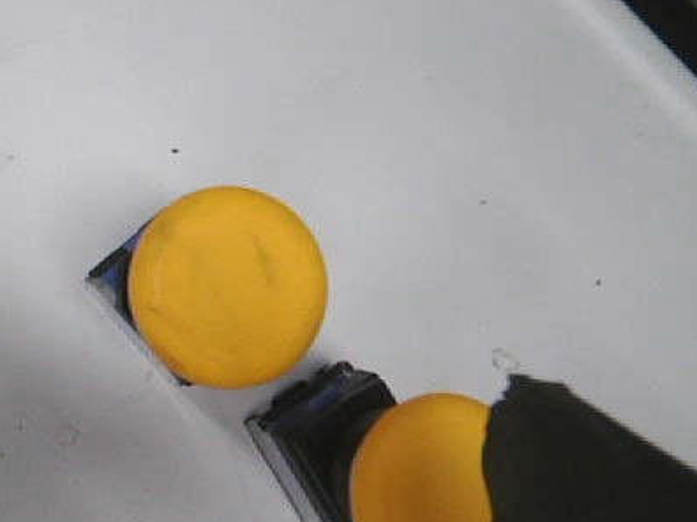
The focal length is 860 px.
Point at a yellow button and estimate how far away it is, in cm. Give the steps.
Pixel: (226, 267)
Endpoints: (227, 187), (227, 387)
Apparent span = 387 - 187 = 200 px
True span ≈ 3.8 cm
Distance = focal length · true span / apparent span = 860 · 3.8 / 200 = 16.3 cm
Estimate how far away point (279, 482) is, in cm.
23.5
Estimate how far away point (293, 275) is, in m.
0.17
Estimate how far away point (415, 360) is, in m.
0.25
